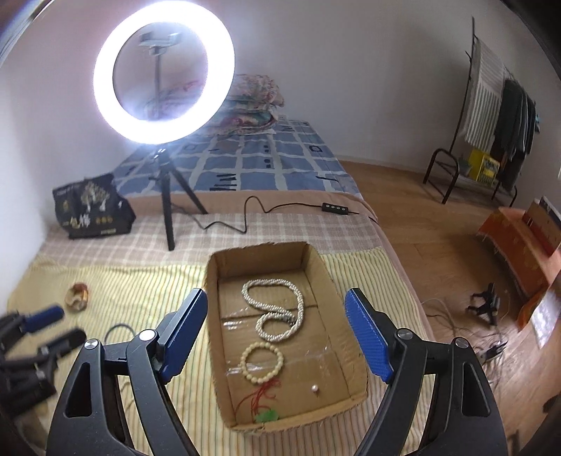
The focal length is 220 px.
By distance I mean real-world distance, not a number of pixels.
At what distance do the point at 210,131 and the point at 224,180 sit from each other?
0.53 meters

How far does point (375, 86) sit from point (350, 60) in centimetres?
28.3

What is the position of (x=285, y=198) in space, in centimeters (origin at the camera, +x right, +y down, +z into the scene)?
(2.4, -9.4, 56.9)

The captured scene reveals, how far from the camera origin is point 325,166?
801mm

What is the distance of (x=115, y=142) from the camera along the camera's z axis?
2.396 feet

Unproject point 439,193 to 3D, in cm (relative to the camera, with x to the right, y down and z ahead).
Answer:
(141.1, -34.0, 145.0)

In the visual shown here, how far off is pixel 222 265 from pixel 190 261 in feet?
0.28

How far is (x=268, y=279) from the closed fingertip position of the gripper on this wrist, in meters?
0.23

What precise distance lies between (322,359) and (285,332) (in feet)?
0.23

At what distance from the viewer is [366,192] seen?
1307mm

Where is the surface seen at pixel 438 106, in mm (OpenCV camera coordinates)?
(1438, -1123, 1244)

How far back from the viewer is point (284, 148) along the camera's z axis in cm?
91.2

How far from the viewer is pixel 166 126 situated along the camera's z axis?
30.2 cm

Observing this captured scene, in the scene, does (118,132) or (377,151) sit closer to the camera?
(118,132)

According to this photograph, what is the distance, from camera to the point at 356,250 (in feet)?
1.43

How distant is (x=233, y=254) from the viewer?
1.107ft

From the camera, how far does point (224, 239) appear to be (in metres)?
0.44

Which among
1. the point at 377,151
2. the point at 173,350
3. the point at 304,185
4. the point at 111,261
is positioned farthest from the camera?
the point at 377,151

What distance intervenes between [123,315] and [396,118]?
2.00m

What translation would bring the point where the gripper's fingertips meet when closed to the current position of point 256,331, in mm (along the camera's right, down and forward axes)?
(-29, 108, 164)

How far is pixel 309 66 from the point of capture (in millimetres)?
1157

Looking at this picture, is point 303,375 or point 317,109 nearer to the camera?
point 303,375

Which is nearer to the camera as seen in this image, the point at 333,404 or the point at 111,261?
the point at 333,404

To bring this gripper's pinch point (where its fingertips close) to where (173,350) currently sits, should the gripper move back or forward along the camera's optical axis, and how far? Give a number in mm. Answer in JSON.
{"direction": "back", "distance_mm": 59}

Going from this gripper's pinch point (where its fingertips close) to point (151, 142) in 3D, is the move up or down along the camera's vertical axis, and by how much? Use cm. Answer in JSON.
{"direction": "up", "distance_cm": 20.2}

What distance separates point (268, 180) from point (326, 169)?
10.03 inches

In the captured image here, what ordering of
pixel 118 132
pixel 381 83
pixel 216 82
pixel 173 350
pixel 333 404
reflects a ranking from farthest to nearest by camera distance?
pixel 381 83
pixel 118 132
pixel 216 82
pixel 333 404
pixel 173 350
